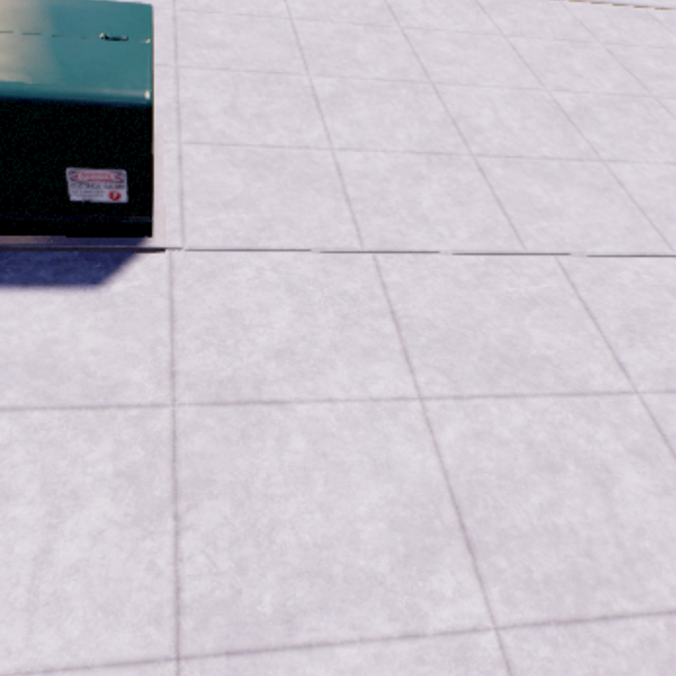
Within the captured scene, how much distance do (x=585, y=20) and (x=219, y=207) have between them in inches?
247

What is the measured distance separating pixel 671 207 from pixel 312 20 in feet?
13.4

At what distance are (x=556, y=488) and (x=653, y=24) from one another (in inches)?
299

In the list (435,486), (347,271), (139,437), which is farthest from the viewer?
(347,271)

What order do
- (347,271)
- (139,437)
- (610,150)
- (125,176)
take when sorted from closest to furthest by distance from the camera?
(139,437) → (125,176) → (347,271) → (610,150)

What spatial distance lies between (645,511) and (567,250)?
6.89 feet

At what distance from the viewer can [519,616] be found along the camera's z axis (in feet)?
9.71

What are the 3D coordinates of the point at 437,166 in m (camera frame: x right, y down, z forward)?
(0.80, -1.43, 5.32)

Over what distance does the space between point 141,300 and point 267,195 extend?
4.61 feet

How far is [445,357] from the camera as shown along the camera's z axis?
393 centimetres

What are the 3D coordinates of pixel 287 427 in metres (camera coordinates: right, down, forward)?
(-0.29, 0.48, 3.35)

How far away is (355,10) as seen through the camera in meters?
7.19

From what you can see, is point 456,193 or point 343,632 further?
point 456,193

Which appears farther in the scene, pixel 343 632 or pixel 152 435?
pixel 152 435

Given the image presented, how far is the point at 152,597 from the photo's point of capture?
263cm

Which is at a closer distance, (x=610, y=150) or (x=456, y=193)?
(x=456, y=193)

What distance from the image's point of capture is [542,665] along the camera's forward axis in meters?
2.84

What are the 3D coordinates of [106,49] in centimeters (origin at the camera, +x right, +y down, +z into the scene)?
(-139, -171, 356)

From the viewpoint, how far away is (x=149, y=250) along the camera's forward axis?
13.1 ft

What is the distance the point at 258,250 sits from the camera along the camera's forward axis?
4211 millimetres

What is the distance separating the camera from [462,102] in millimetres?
6166

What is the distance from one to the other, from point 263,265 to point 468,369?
57.8 inches

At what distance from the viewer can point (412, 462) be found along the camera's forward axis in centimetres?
338
